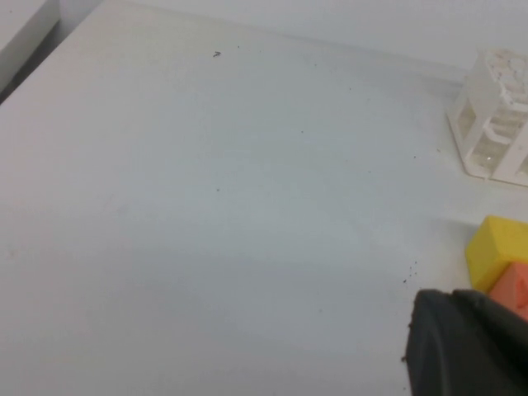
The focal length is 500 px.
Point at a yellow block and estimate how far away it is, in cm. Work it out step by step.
Location: (499, 243)
Endpoints: (497, 217), (497, 280)
Size in the image = 280 - 217 = 63 px
True size ~ 3.8 cm
Depth = focal length * true size / size in the image = 500 * 3.8 / 63 = 30.2 cm
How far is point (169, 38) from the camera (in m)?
0.51
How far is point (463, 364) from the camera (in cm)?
8.1
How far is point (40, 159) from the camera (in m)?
0.34
